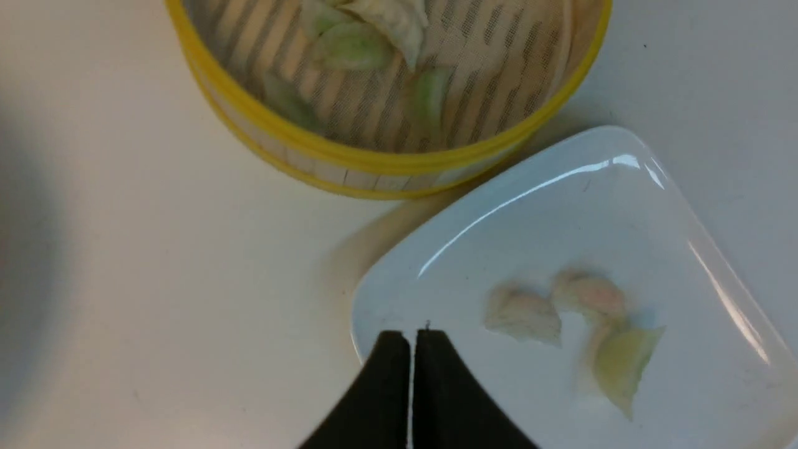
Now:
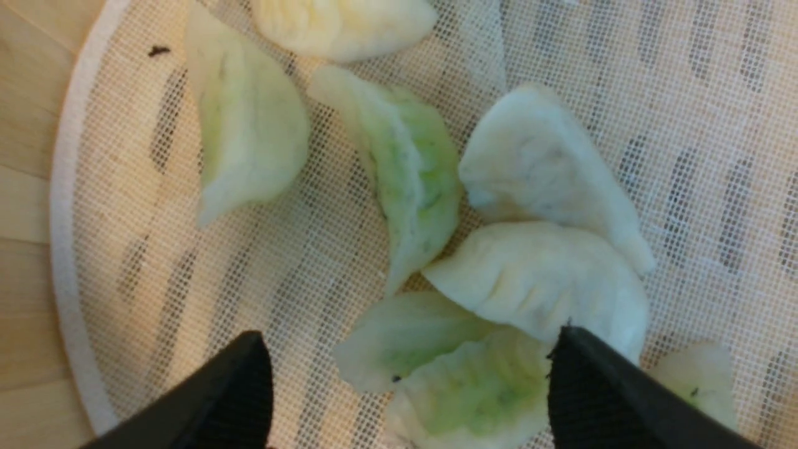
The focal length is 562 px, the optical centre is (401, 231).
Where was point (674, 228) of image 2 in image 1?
[443, 15]
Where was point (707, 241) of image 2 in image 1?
[458, 22]
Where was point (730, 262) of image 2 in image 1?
[466, 32]
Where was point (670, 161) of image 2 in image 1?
out of view
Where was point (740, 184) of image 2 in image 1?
[471, 5]
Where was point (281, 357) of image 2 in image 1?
[274, 27]
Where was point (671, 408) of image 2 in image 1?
on the gripper
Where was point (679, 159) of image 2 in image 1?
out of view
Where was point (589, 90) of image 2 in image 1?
out of view
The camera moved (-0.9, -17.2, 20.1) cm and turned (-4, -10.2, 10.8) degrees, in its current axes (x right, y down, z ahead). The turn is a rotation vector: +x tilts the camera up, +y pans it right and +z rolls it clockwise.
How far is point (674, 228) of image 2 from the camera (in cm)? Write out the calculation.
Match in image 1: (443, 15)
Lens distortion: small
Without the rotation = (443, 15) rotated by (4, 10.2, -10.8) degrees = (500, -51)
Disparity in y = -51 - 228 = -279 px
Pixels from centre = -51 - 231 = -282 px
Depth = (focal length * move down - pixels from centre * move ahead) / disparity = (562 * (-17.2) - (-282) * 20.1) / (-279) = (-9666.4 - (-5668.2)) / (-279) = -3998.2 / (-279) = 14.3 cm
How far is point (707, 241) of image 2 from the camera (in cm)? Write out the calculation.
Match in image 1: (458, 22)
Lens distortion: small
Without the rotation = (458, 22) rotated by (4, 10.2, -10.8) degrees = (518, -48)
Disparity in y = -48 - 241 = -289 px
Pixels from centre = -48 - 231 = -279 px
Depth = (focal length * move down - pixels from centre * move ahead) / disparity = (562 * (-17.2) - (-279) * 20.1) / (-289) = (-9666.4 - (-5607.9)) / (-289) = -4058.5 / (-289) = 14.0 cm
